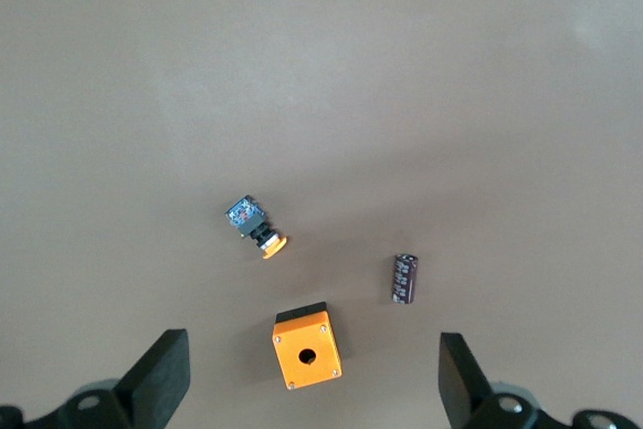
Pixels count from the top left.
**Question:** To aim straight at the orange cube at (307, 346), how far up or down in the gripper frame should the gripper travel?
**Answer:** down: 18 centimeters

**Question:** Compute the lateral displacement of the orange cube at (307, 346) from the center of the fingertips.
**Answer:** left: 3 centimeters

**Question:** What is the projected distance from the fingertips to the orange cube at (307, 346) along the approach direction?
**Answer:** around 36 centimeters

